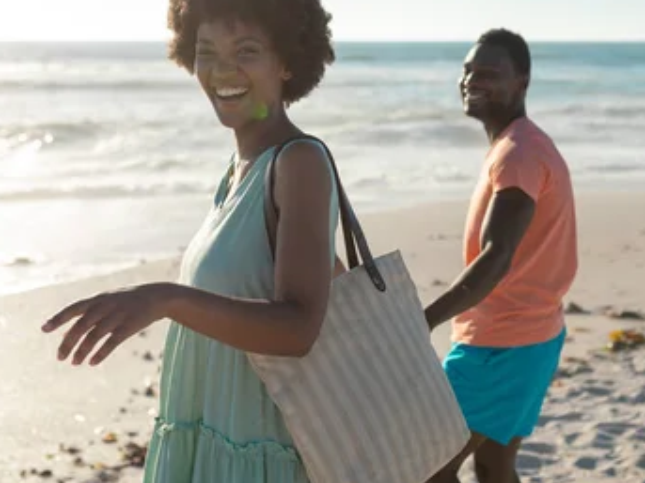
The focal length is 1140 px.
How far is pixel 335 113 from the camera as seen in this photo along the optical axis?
93.9 ft

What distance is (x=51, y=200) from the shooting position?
14.0 meters

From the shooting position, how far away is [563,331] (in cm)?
346

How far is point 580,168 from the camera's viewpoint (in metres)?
17.6

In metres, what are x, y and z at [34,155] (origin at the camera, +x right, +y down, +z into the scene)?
(-4.98, -1.50, 20.15)

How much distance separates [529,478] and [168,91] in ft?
105

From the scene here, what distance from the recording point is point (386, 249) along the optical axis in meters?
10.4

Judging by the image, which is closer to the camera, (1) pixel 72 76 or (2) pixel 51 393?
(2) pixel 51 393

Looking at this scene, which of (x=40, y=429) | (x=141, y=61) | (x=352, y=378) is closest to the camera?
(x=352, y=378)

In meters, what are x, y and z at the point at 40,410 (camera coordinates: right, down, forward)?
(-1.47, 0.89, 6.11)

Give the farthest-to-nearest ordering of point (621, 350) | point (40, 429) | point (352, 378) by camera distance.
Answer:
point (621, 350) → point (40, 429) → point (352, 378)

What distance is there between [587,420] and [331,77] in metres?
42.4

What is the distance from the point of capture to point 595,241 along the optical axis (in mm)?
10549

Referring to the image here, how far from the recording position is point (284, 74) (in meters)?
2.12

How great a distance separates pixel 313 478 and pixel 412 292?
376mm

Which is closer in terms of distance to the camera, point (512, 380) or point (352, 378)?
point (352, 378)

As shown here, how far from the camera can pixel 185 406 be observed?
2076mm

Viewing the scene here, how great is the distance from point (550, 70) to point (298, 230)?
2312 inches

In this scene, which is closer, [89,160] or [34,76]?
[89,160]

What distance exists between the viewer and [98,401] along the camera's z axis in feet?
20.5

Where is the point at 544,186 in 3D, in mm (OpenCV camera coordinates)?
(641, -157, 3266)

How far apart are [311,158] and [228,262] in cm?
23

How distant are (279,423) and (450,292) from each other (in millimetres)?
1079
